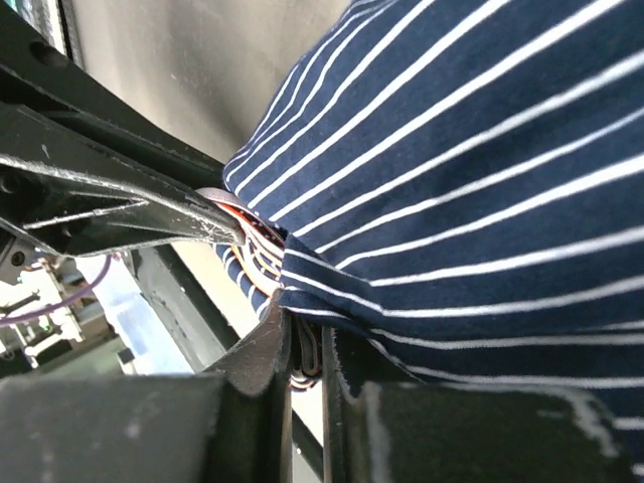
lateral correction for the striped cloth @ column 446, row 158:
right
